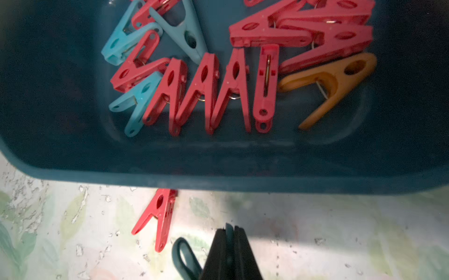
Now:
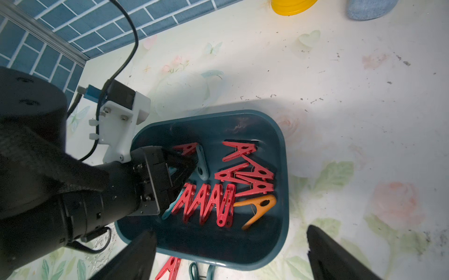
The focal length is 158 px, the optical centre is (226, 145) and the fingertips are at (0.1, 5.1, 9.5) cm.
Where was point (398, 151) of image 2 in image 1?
out of view
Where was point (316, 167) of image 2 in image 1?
out of view
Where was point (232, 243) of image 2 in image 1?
[277, 156]
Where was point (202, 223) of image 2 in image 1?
[210, 131]
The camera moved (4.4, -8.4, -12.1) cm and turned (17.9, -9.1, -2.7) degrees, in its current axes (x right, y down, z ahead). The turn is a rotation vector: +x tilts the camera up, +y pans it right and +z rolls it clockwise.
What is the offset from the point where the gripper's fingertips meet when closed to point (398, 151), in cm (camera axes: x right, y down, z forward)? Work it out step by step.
In image 1: out of view, so can't triangulate
Estimated depth ≈ 18.8 cm
Right of the camera = (x - centre x) × depth / focal length = (398 - 226) × 18.8 / 158 = 20.5 cm
Down from the camera = (y - centre y) × depth / focal length = (151 - 145) × 18.8 / 158 = 0.7 cm
Offset = (right, down, depth) - fingertips = (20.5, 0.7, 18.8) - (0.1, 5.1, 9.5) = (20.4, -4.4, 9.3) cm
Between the fingers? no
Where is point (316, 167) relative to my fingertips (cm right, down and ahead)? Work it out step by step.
In image 1: out of view, so can't triangulate
Estimated depth ≈ 21.5 cm
Right of the camera = (x - centre x) × depth / focal length = (316 - 226) × 21.5 / 158 = 12.2 cm
Down from the camera = (y - centre y) × depth / focal length = (167 - 145) × 21.5 / 158 = 3.0 cm
Offset = (right, down, depth) - fingertips = (12.2, 3.0, 21.5) - (0.1, 5.1, 9.5) = (12.1, -2.1, 12.0) cm
Between the fingers? no
